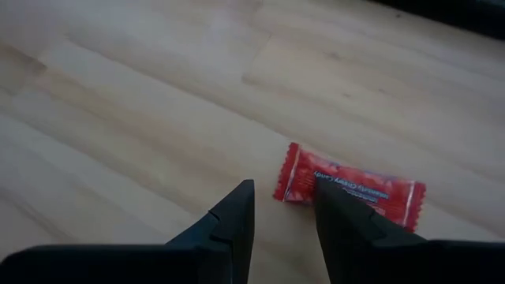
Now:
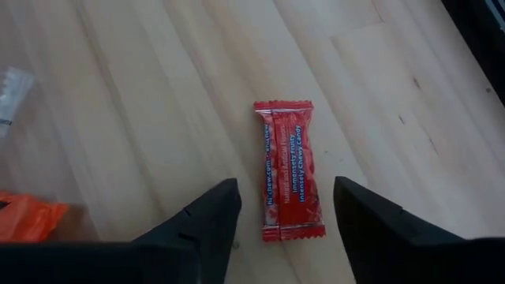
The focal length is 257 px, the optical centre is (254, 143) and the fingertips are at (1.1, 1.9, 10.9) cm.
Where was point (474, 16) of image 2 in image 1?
out of view
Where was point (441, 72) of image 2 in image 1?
[348, 32]
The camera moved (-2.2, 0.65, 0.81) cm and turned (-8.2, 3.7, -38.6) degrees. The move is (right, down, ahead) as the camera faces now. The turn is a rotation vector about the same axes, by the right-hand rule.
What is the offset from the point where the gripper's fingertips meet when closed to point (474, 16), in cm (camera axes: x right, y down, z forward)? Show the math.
Same point in image 1: out of view, so can't triangulate
Depth ≈ 17.1 cm
Right of the camera ≈ 14.8 cm
Down from the camera ≈ -8.5 cm
From the fingertips = (right, down, depth) - fingertips = (14.8, -8.5, 17.1) - (1.1, 1.9, 10.9) = (13.7, -10.4, 6.2) cm
Is that point where the fingertips would close? no
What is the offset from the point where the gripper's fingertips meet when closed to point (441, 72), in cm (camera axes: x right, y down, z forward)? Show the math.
Same point in image 1: (348, 32)
Lens distortion: small
Corrected for the turn = (348, 32) rotated by (8.2, -3.7, 38.6) degrees = (396, 75)
Parallax in x = 396 - 441 = -45 px
Pixels from centre = 396 - 254 = 142 px
Depth = (focal length × move right - pixels from centre × move ahead) / parallax = (257 × (-2.2) - 142 × 0.81) / (-45) = (-565.4 - 115.02) / (-45) = -680.42 / (-45) = 15.1 cm
Right of the camera = (x - centre x) × depth / focal length = (441 - 254) × 15.1 / 257 = 11.0 cm
Down from the camera = (y - centre y) × depth / focal length = (72 - 143) × 15.1 / 257 = -4.2 cm
From the fingertips = (right, down, depth) - fingertips = (11.0, -4.2, 15.1) - (1.1, 1.9, 10.9) = (9.9, -6.1, 4.2) cm
Is that point where the fingertips would close? no
